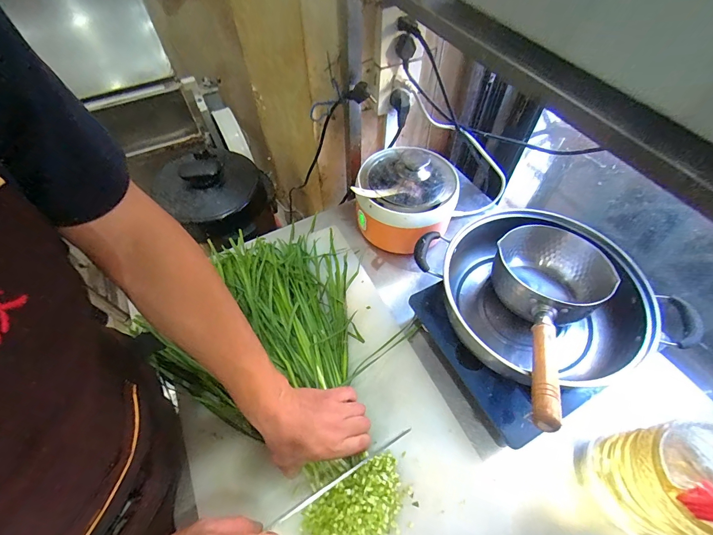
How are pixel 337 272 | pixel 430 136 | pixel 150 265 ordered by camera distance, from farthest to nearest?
pixel 430 136 > pixel 337 272 > pixel 150 265

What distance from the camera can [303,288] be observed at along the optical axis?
1.883 feet

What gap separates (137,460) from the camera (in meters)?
0.329

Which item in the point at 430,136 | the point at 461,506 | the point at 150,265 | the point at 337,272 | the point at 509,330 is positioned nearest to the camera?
the point at 150,265

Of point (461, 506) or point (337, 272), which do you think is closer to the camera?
point (461, 506)

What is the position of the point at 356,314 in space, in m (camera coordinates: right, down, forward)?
(-0.001, 0.081, 0.584)

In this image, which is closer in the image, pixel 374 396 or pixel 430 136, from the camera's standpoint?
pixel 374 396

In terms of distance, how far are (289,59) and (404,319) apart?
0.489 meters

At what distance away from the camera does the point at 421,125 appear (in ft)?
2.356

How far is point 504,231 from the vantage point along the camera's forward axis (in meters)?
0.553

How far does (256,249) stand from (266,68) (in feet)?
1.318

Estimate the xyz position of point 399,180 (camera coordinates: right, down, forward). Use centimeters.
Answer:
(7.8, -15.4, 60.4)

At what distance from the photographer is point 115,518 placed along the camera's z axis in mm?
315

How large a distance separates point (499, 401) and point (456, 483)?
122mm

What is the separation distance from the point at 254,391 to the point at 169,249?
173 millimetres

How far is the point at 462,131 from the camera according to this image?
59.7 cm

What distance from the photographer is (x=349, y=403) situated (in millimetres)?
450

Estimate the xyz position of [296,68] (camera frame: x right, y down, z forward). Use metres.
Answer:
(-0.102, -0.336, 0.573)

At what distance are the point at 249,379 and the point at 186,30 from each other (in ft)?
4.187

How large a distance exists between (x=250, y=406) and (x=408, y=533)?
10.06 inches

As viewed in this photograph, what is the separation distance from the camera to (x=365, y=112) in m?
0.622

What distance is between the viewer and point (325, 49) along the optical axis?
512 mm

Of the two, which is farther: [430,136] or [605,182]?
[430,136]
